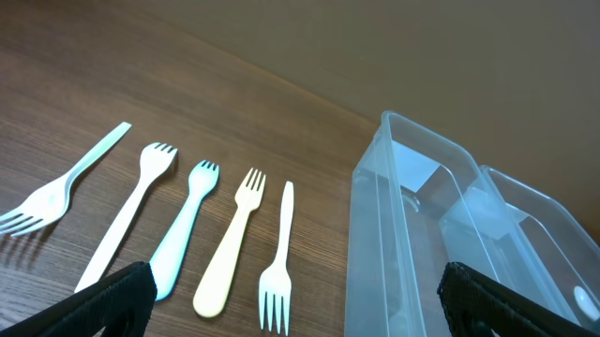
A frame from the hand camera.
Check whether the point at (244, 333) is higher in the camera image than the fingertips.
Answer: Nope.
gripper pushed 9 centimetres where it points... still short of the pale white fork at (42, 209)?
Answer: Yep.
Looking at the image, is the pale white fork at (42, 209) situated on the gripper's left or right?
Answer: Left.
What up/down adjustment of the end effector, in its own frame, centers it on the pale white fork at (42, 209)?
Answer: 4.8 centimetres down.
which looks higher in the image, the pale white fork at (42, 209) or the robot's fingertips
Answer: The pale white fork at (42, 209).
